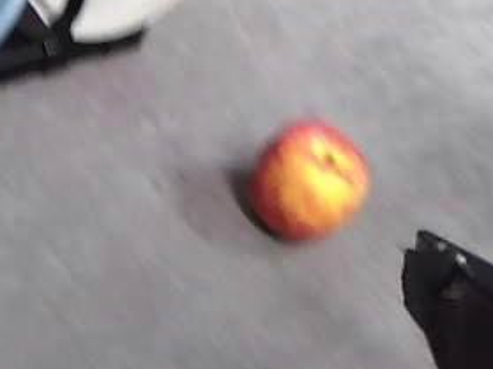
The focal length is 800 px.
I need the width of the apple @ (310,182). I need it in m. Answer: Approx. 0.078 m.
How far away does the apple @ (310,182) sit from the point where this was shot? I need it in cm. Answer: Approx. 50.2 cm.
